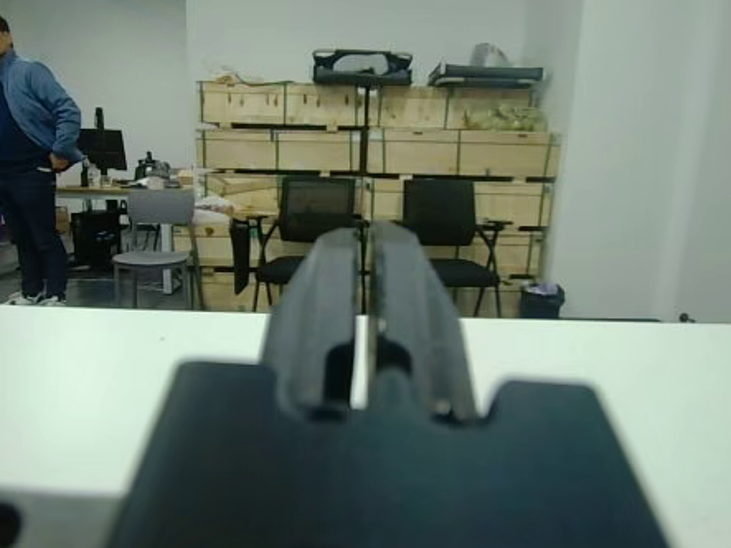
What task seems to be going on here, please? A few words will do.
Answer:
No clear task; gripper appears idle
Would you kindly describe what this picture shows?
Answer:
A dark gripper with its fingers nearly closed points over an empty white surface, with chairs, stacked wooden crates and a standing person in the background.
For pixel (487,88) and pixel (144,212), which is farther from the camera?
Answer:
pixel (487,88)
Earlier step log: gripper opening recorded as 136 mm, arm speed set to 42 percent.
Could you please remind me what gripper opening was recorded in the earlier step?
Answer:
The recorded gripper opening was 136 mm.
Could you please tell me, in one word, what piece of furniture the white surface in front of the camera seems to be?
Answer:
Table
